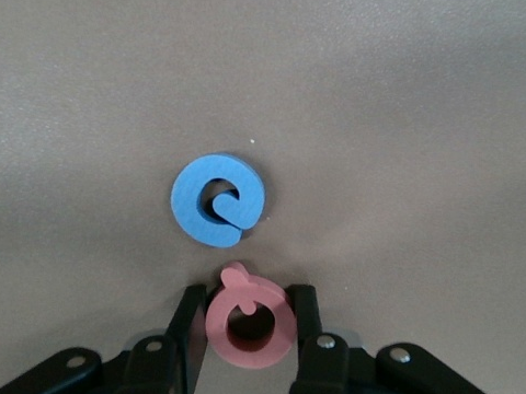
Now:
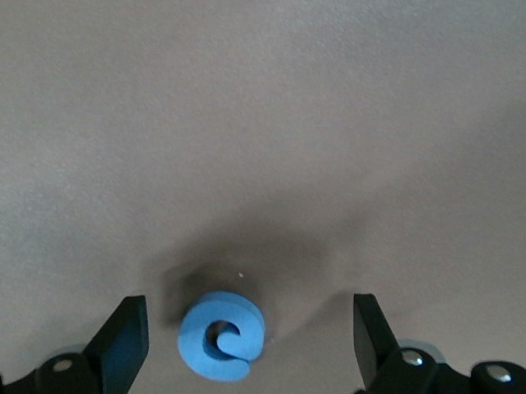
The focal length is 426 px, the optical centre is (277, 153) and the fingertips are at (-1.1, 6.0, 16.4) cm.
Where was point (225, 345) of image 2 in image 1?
[220, 206]
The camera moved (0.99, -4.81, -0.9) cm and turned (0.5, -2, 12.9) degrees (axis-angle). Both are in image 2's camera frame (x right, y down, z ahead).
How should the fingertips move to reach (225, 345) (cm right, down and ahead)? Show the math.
Same point in image 1: (220, 206)
Lens distortion: small
With the camera's turn undone = (220, 206) rotated by (-0.5, 2, -12.9) degrees = (249, 219)
Parallax in y = 219 − 345 = -126 px
Pixels from centre = 219 − 153 = 66 px
Depth = (focal length × move down − pixels from centre × move ahead) / parallax = (426 × (-4.81) − 66 × (-0.9)) / (-126) = (-2049.06 − (-59.4)) / (-126) = -1989.66 / (-126) = 15.8 cm
Right of the camera = (x − centre x) × depth / focal length = (225 − 277) × 15.8 / 426 = -1.9 cm
Down from the camera = (y − centre y) × depth / focal length = (345 − 153) × 15.8 / 426 = 7.1 cm
Offset = (right, down, depth) − fingertips = (-1.9, 7.1, 15.8) − (-1.1, 6.0, 16.4) = (-0.8, 1.1, -0.6) cm
If I closed now, would that point be between the fingertips? maybe
